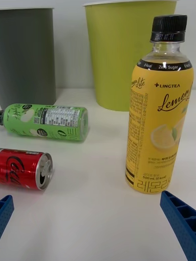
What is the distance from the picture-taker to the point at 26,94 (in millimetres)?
485

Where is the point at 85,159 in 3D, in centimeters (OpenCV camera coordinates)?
(-2.2, 5.1, 34.3)

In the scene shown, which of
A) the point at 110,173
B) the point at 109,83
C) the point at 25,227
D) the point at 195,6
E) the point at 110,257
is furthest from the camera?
the point at 195,6

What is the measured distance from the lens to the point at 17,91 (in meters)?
0.474

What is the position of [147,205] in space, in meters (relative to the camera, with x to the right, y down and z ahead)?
(0.064, 0.097, 0.259)

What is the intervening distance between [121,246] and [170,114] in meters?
0.150

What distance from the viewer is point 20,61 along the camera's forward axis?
437 millimetres

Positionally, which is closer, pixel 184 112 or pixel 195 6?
pixel 184 112

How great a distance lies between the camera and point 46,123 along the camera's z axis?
0.368 metres

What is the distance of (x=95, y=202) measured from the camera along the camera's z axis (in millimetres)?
264

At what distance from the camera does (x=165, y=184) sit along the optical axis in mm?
269

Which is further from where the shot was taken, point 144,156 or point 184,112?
point 144,156

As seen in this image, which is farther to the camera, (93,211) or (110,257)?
(93,211)

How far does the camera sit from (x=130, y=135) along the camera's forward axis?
249mm

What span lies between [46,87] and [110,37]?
20.3 cm

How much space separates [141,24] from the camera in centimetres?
40.1

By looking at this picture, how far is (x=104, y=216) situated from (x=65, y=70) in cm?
52.5

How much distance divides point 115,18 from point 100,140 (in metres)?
0.238

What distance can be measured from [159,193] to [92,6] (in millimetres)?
375

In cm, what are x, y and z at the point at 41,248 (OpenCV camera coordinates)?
(-6.1, 12.9, 20.8)

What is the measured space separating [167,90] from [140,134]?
0.189 feet

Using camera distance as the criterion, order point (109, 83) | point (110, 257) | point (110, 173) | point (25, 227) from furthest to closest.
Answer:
point (109, 83) > point (110, 173) > point (25, 227) > point (110, 257)

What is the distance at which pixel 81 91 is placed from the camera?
25.53 inches
